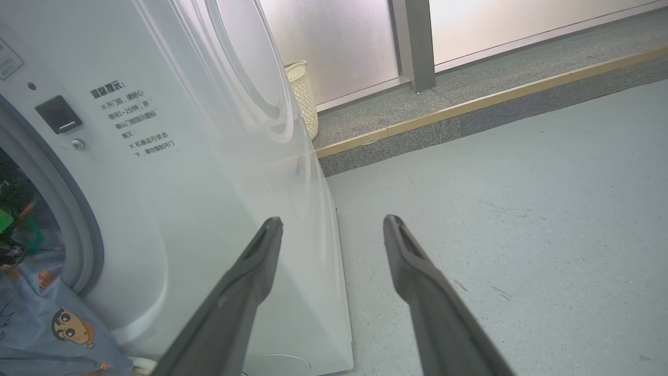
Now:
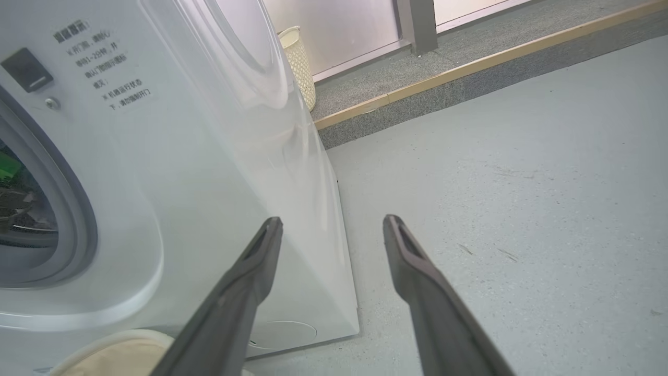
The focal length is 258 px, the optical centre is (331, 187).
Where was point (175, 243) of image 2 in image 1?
[179, 275]
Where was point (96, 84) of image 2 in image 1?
[124, 135]
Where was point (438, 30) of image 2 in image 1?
[436, 70]
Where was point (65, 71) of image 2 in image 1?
[95, 119]
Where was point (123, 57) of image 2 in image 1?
[153, 114]
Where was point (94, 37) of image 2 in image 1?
[128, 96]
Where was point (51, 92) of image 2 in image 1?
[79, 135]
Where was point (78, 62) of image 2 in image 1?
[110, 115]
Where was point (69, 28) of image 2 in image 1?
[105, 86]
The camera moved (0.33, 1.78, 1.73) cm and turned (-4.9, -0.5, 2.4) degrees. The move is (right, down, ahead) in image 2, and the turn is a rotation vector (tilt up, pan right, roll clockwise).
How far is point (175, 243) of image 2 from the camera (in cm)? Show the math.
In image 1: (179, 275)
Lens distortion: small
Corrected for the turn = (179, 275) rotated by (4.9, 0.5, -2.4) degrees = (189, 257)
Disparity in x = 189 - 175 = 14 px
Pixels from centre = 189 - 331 = -142 px
Depth = (focal length × move right - pixels from centre × move ahead) / disparity = (258 × 0.33 - (-142) × 1.73) / 14 = (85.14 - (-245.66)) / 14 = 330.8 / 14 = 23.6 cm
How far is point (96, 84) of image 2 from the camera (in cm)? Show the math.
In image 1: (124, 135)
Lens distortion: too large to triangulate
Depth ≈ 15.1 cm
